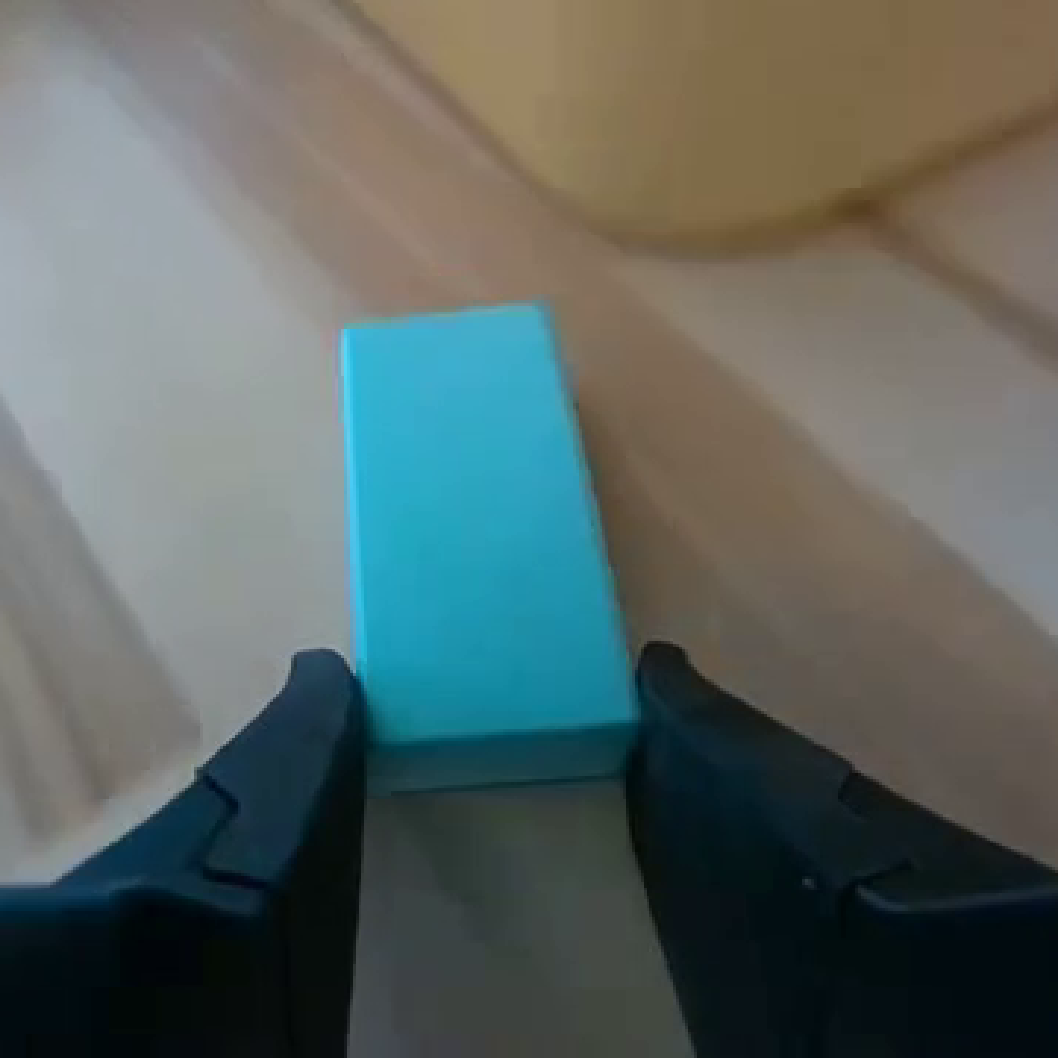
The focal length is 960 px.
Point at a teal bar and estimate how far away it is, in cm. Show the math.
Location: (468, 553)
Opposite edges: (347, 567), (604, 535)
Apparent size = sqrt((604 - 347)**2 + (567 - 535)**2) = 259 px
Real size ~ 3.0 cm
Distance = focal length * real size / apparent size = 960 * 3.0 / 259 = 11.1 cm
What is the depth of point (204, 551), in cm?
12.7
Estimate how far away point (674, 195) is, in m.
0.147
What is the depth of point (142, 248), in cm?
16.3
